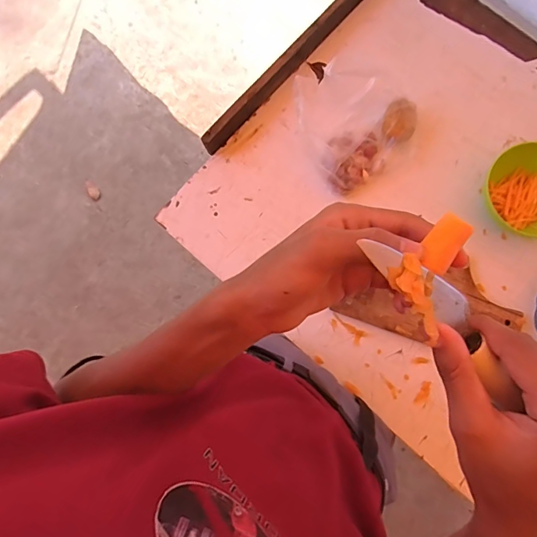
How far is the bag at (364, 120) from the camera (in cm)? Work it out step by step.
Opposite edges: (347, 69), (347, 194)
Actual span ≈ 20.6 cm
Span in the image = 194 - 69 = 125 px
Focal length ≈ 420 px
Depth = focal length * actual span / span in the image = 420 * 20.6 / 125 = 69.2 cm
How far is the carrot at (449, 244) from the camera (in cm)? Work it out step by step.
Opposite edges: (460, 218), (426, 268)
Actual span ≈ 3.4 cm
Span in the image = sqrt((460 - 426)^2 + (268 - 218)^2) = 60 px
Depth = focal length * actual span / span in the image = 420 * 3.4 / 60 = 23.8 cm
